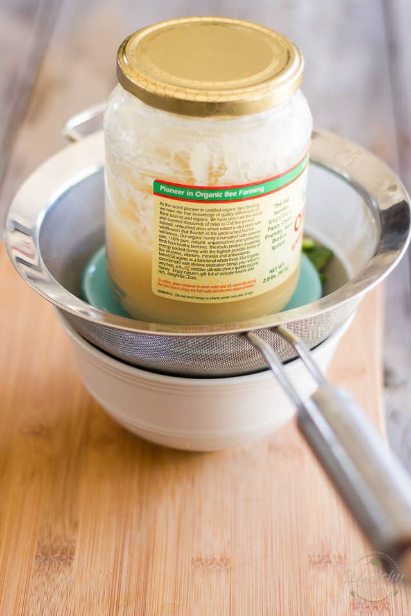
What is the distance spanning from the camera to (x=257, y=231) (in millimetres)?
482

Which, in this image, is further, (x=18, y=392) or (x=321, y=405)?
(x=18, y=392)

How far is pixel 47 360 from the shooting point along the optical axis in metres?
0.71

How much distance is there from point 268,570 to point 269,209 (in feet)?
0.92

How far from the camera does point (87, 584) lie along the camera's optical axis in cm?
52

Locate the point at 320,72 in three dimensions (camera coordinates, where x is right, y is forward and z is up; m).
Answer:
(0.22, 1.32, 0.45)

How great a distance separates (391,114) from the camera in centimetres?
124

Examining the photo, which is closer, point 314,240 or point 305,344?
point 305,344

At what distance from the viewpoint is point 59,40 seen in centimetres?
132

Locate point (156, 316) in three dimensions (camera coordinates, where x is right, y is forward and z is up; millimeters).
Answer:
(-38, 538, -7)

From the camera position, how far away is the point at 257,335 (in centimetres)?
47

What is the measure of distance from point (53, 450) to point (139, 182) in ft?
0.89

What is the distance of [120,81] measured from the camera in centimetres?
47

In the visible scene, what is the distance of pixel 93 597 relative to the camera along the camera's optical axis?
0.52m

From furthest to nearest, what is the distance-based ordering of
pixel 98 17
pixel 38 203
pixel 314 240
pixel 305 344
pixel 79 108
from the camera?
pixel 98 17, pixel 79 108, pixel 314 240, pixel 38 203, pixel 305 344

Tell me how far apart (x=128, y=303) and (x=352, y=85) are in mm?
917

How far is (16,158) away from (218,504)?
2.31 feet

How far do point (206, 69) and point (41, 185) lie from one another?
217mm

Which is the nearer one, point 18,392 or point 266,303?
point 266,303

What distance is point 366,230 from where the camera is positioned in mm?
622

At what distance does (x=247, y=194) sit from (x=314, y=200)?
0.24m

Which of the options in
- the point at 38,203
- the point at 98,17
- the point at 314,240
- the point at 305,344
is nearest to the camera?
the point at 305,344

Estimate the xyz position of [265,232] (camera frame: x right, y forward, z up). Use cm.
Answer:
(4, 49, 5)
